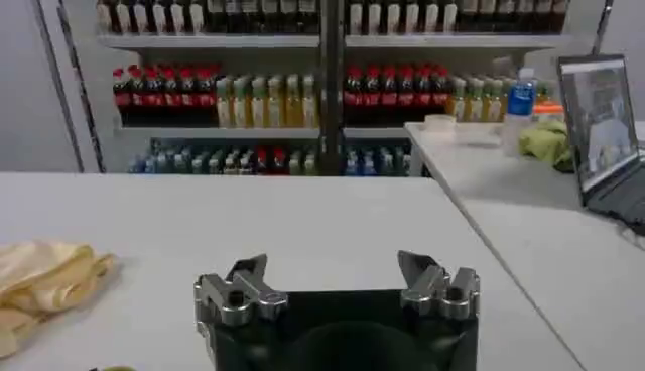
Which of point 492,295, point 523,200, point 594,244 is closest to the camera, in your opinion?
point 492,295

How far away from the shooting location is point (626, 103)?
0.722 metres

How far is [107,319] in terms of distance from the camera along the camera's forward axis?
325 mm

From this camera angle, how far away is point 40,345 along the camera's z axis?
297 millimetres

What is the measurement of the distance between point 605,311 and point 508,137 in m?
0.641

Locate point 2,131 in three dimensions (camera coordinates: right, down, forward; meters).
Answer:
(-2.022, -0.377, 2.065)

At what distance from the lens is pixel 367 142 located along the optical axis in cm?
161.6

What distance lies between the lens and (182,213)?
54.1 centimetres

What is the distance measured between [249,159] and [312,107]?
0.379 metres

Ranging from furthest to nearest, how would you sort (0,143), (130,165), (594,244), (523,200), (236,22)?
(0,143)
(130,165)
(236,22)
(523,200)
(594,244)

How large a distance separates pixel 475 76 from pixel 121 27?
152.0 cm

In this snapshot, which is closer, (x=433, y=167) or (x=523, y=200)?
(x=523, y=200)

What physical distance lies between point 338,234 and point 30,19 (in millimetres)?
2352

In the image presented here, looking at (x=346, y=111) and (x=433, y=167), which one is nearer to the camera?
(x=433, y=167)

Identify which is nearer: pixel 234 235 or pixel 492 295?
pixel 492 295

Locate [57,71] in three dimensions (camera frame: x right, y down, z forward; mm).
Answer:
(-1555, -699, 1911)

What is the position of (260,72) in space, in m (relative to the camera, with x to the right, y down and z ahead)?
(-0.326, -0.591, 1.645)

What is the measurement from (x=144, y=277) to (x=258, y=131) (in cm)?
107.4

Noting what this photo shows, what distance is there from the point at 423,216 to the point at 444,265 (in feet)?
0.438

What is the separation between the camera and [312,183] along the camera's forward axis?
2.148ft

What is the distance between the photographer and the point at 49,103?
1982mm

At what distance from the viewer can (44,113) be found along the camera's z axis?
2.007 m

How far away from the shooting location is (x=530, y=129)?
2.792 feet
